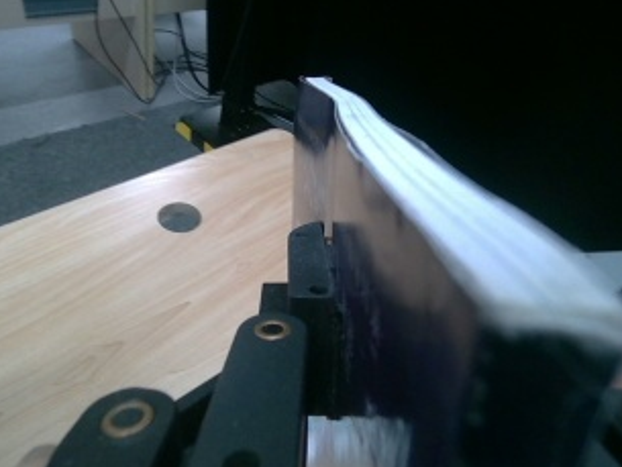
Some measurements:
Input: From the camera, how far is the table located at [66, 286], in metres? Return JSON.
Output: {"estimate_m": 0.41}
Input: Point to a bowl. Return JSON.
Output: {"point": null}
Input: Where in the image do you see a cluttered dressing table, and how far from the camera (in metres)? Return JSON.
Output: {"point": null, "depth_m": null}
